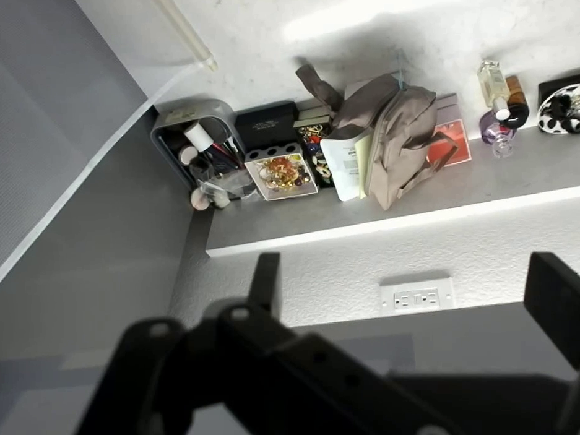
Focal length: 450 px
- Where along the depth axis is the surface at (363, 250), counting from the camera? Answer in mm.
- 792 millimeters
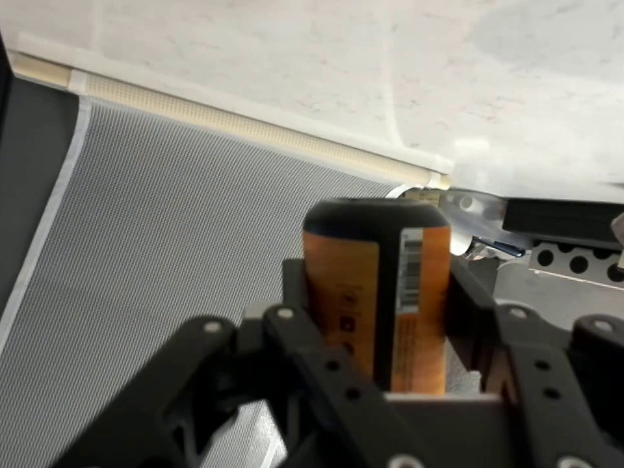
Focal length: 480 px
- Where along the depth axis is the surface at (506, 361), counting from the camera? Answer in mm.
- 102 millimeters
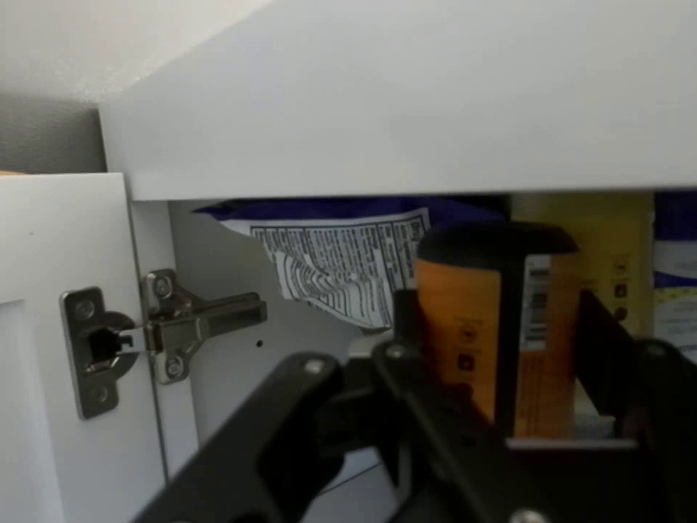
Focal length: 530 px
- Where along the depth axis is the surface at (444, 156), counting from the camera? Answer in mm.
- 116 millimeters
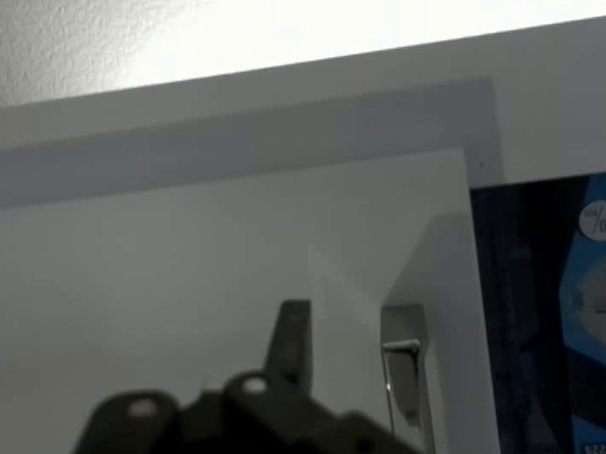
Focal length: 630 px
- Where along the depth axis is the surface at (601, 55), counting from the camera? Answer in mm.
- 230 millimeters
